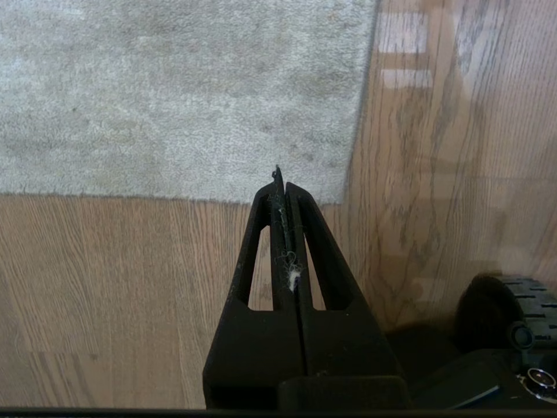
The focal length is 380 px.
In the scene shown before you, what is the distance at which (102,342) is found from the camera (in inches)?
22.92

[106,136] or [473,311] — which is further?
[473,311]

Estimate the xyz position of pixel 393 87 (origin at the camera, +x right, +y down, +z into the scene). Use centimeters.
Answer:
(13.3, -14.3, 45.3)

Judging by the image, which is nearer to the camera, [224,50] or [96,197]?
[224,50]

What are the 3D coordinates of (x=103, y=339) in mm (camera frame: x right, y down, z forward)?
(-282, 210, 580)

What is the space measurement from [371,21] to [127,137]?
30.9 cm

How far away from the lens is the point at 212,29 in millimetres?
406

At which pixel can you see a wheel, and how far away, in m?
(534, 314), 0.454 m

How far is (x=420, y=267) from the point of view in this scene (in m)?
0.554

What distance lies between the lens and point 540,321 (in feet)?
1.478

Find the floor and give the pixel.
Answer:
(53, 290)

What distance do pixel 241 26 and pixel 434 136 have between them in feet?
0.873

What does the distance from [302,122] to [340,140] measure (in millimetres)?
51

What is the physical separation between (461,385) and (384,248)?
0.686 ft

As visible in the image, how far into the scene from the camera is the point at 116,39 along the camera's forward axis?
1.324 ft

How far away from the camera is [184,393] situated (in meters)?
0.630

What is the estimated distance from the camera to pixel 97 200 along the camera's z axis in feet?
1.585

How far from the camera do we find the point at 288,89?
0.431m

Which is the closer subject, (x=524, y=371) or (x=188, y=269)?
(x=524, y=371)
